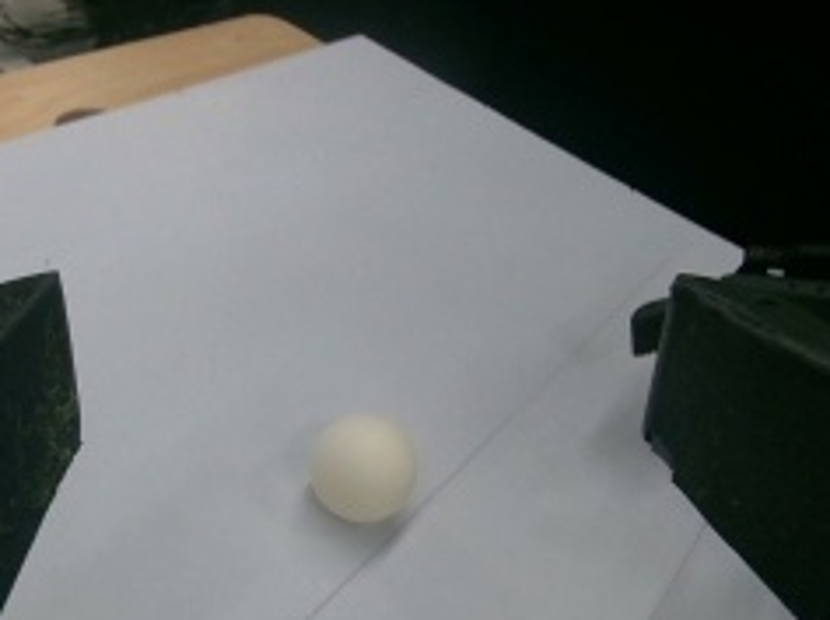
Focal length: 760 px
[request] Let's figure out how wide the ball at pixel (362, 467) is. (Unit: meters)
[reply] 0.038
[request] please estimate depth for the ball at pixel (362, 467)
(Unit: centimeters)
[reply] 26.7
